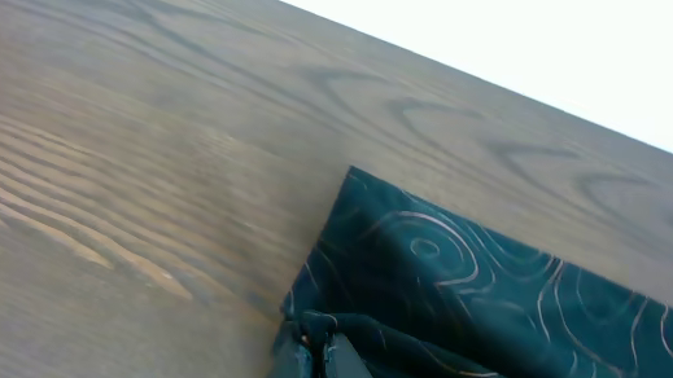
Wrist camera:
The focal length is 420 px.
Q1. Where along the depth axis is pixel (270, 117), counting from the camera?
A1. 38.8 cm, roughly.

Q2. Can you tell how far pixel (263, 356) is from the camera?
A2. Around 27.2 cm.

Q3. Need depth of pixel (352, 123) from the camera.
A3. 40.7 cm from the camera.

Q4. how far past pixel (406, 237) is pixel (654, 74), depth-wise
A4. 9.4 cm behind.

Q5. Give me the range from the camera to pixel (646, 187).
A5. Pixel (646, 187) sits about 45.7 cm away.

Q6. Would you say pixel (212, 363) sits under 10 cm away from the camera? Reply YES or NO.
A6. NO

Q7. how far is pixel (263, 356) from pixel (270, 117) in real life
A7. approx 21.2 cm

